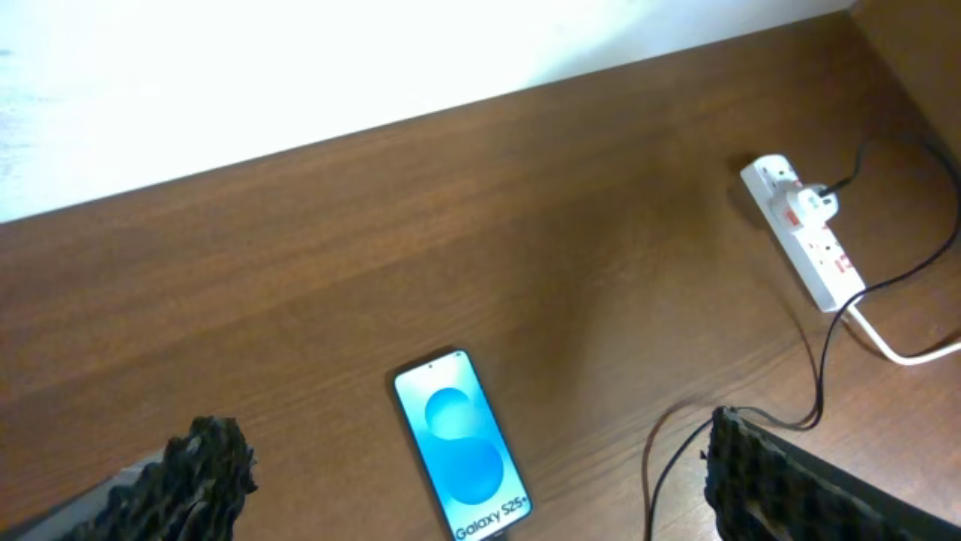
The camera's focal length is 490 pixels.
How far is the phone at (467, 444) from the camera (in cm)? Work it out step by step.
Physical size ≈ 7.2 cm
Opposite edges: (424, 464), (498, 431)
Size in the image = √((498 − 424)² + (464 − 431)²) = 81 px
Depth = focal length × physical size / size in the image = 490 × 7.2 / 81 = 43.6 cm
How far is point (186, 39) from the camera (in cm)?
33.4
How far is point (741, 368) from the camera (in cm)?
53.9
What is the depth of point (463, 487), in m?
0.423
